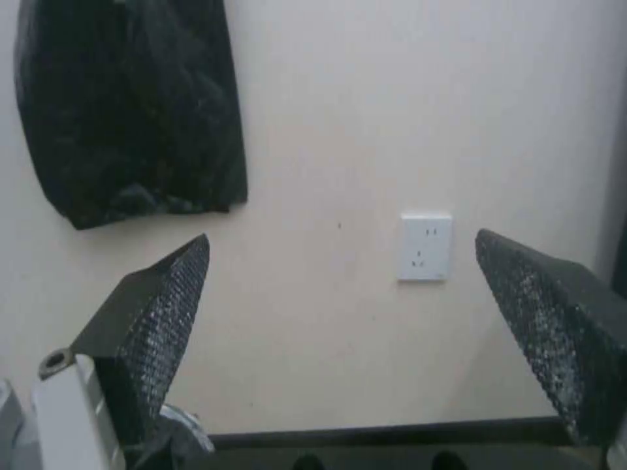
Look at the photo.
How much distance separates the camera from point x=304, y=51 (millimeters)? 480 mm
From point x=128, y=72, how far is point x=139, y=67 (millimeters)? 18 mm
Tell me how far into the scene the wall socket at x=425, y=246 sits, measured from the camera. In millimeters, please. 581 mm
